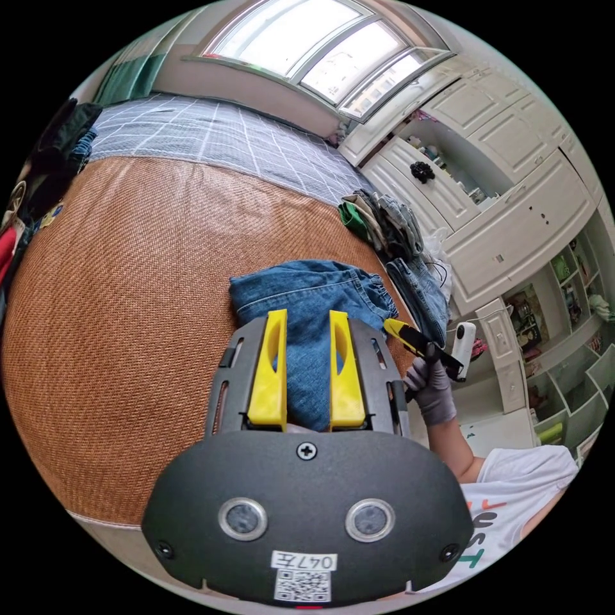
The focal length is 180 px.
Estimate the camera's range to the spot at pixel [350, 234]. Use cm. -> Approximately 129.2 centimetres
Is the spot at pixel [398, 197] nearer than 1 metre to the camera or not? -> No
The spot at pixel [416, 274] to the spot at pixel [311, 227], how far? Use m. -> Approximately 1.012 metres
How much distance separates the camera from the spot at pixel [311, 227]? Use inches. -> Approximately 40.6 inches
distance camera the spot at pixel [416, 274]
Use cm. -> Approximately 140.3 centimetres
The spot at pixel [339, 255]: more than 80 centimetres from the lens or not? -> Yes
